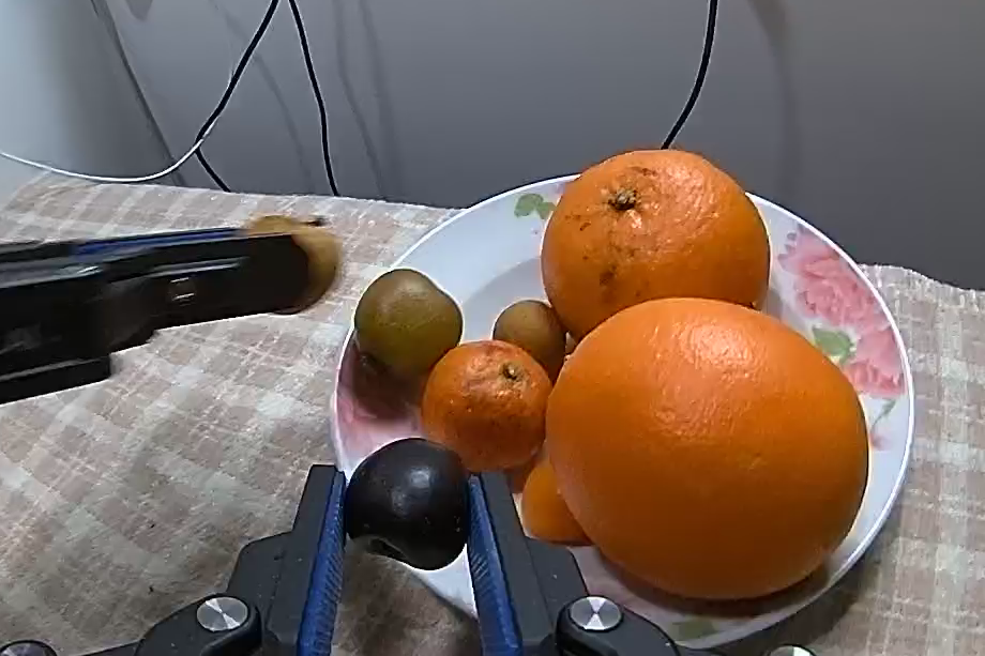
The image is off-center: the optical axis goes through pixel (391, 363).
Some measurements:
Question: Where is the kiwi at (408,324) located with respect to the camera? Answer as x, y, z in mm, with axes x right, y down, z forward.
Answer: (3, 1, 190)

